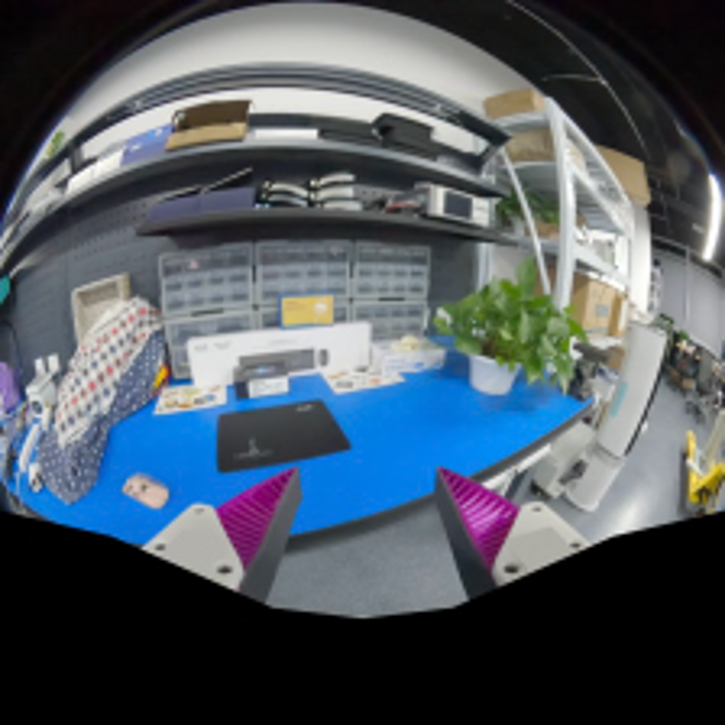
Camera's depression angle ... 22°
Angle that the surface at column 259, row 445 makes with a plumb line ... 90°
